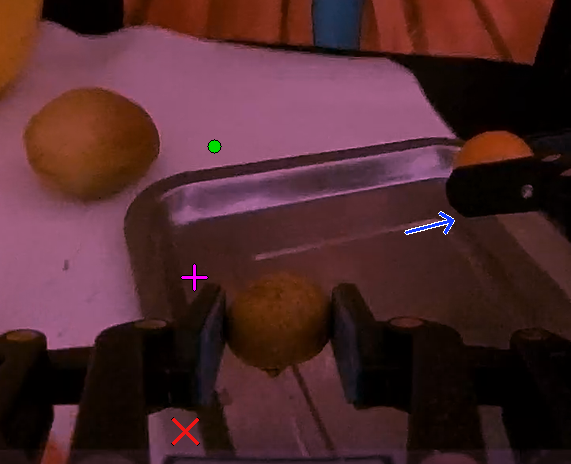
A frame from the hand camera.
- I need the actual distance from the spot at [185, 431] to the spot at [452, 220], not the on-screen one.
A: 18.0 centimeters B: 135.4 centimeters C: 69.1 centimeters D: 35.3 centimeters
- A
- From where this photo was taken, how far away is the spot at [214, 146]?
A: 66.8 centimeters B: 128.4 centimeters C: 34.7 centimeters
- C
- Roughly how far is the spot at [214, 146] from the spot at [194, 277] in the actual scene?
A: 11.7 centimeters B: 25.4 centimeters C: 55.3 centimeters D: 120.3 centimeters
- A
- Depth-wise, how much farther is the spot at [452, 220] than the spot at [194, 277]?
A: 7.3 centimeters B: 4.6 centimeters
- B
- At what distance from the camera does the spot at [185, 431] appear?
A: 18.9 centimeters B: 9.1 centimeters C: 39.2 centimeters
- A
